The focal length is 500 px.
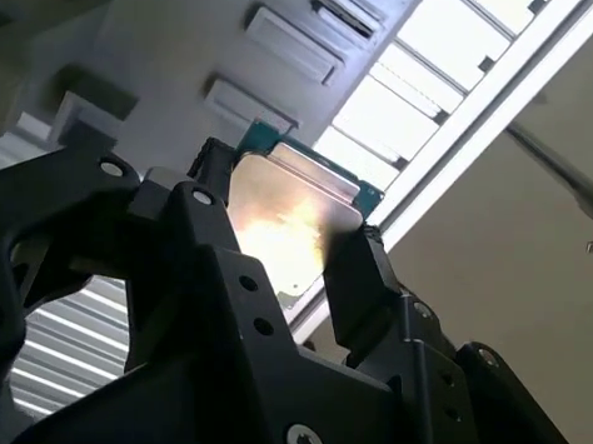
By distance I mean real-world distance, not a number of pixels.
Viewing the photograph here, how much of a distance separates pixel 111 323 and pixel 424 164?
27.5 centimetres

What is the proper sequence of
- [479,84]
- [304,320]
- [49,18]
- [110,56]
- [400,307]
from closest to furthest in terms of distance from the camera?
[400,307]
[49,18]
[110,56]
[479,84]
[304,320]

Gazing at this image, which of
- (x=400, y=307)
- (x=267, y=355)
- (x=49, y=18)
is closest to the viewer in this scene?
(x=267, y=355)

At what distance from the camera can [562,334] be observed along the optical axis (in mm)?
1541

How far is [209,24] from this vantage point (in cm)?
27.8

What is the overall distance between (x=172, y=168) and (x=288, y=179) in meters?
0.204

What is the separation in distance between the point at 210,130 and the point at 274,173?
0.187m

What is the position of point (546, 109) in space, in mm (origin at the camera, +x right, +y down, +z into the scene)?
(588, -266, 1188)

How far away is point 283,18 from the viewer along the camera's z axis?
0.911ft

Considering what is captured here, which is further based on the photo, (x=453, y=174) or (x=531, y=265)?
(x=531, y=265)

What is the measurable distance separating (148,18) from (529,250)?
132.5 centimetres

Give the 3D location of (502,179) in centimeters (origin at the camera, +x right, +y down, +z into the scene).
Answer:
(51.1, -10.6, 125.2)

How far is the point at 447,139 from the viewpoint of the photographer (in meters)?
0.330

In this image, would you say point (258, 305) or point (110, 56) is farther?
point (110, 56)

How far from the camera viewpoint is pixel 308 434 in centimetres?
6.4

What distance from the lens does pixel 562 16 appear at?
29.2 cm

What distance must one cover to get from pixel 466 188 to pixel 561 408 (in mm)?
1000

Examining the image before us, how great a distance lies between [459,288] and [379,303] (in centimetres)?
139.2

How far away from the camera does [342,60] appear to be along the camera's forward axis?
28.8 centimetres

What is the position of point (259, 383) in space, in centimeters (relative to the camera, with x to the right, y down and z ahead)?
(-0.5, 2.2, 6.7)

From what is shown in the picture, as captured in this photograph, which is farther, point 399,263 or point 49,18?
point 399,263

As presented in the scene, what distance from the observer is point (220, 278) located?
3.24 inches

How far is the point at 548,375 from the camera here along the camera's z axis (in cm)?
164.1
